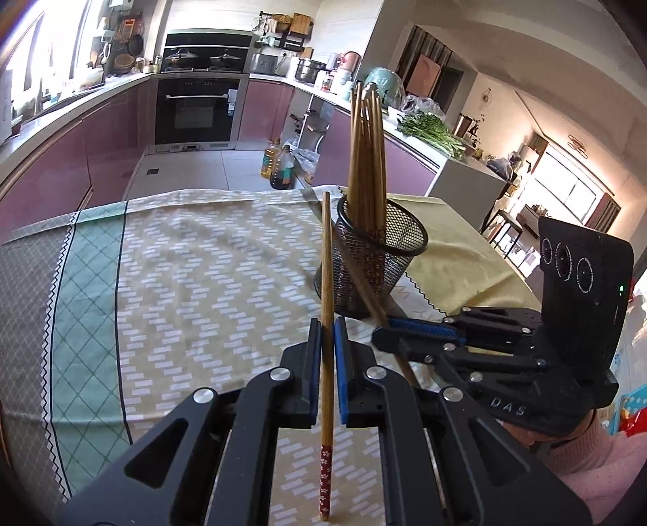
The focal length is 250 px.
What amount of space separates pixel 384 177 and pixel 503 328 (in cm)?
17.7

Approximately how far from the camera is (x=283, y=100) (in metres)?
1.93

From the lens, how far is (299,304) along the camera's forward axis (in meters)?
0.24

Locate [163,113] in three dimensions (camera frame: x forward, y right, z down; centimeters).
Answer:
(155.1, -142.1, -130.6)

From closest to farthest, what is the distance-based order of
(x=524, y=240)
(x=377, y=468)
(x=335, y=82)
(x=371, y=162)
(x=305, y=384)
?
(x=305, y=384) < (x=377, y=468) < (x=371, y=162) < (x=335, y=82) < (x=524, y=240)

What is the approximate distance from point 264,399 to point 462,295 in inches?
13.36

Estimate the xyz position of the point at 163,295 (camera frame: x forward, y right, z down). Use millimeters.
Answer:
(199, -154, 32)

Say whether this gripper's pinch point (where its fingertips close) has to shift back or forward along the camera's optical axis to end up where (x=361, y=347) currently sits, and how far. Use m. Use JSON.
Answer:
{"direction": "back", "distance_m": 0.029}

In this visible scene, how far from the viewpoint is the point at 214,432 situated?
57 mm

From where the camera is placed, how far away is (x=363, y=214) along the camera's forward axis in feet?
0.77

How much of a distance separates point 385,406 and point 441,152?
0.92 m

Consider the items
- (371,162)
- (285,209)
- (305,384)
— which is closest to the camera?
(305,384)

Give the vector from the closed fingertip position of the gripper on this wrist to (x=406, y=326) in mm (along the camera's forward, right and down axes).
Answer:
(21, 52, 7)

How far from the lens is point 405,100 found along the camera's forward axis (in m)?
1.07

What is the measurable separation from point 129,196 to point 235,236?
169.3 cm

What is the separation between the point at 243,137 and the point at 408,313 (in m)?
2.43

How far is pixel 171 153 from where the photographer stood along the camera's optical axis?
6.118 ft

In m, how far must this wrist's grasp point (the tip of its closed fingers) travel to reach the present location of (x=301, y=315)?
0.11

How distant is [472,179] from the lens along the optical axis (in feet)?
2.75

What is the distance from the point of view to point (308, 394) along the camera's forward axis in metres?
0.07

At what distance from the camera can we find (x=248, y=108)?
192.7cm

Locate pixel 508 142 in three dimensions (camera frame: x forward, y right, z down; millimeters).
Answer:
(4420, 4577, -2971)

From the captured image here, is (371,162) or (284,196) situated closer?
(371,162)

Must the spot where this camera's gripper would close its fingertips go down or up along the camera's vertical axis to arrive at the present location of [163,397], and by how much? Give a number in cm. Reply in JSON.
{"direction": "down", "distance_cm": 6.7}

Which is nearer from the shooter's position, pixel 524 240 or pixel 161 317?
pixel 161 317

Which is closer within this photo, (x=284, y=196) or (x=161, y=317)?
(x=161, y=317)

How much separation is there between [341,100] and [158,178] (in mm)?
1456
